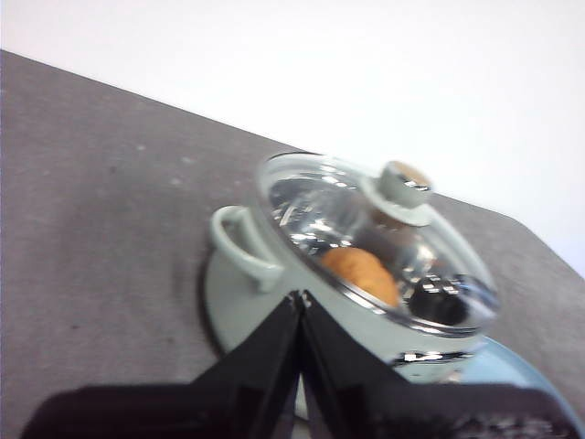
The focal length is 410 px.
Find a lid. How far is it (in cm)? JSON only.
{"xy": [441, 276], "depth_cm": 42.1}
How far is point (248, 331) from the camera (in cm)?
31.2
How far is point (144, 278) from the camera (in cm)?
38.7
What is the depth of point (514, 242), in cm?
98.0
